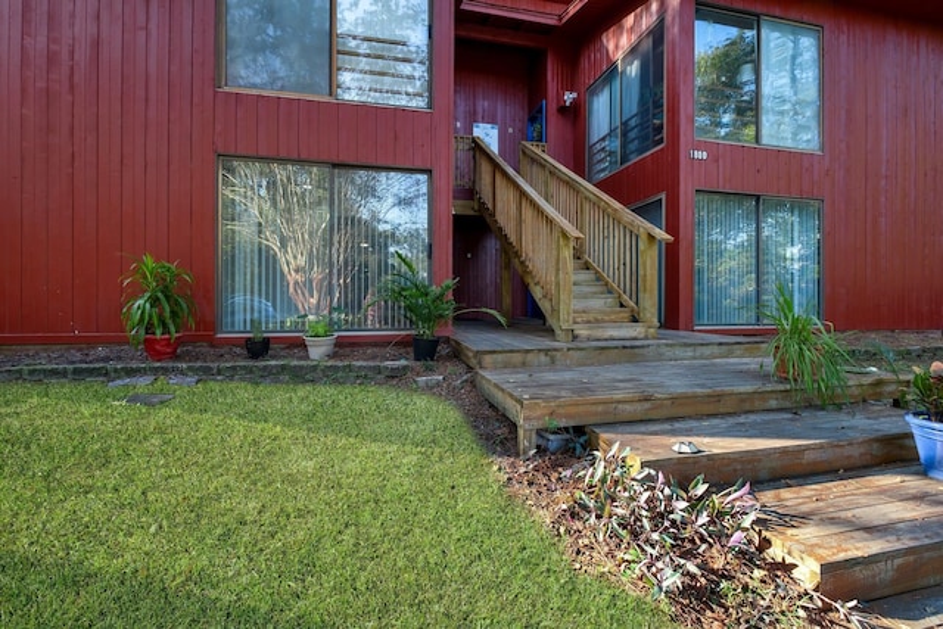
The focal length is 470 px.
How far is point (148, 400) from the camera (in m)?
3.248
